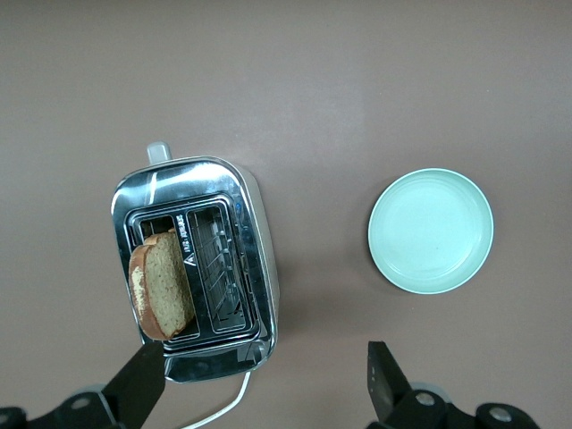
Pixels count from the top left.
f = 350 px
[INFO] lateral correction for the toaster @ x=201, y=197: left
[INFO] the bread slice approach depth from fingertips: 18.4 cm
[INFO] lateral correction for the bread slice: left
[INFO] fingertips to the toaster along approach axis: 20.7 cm
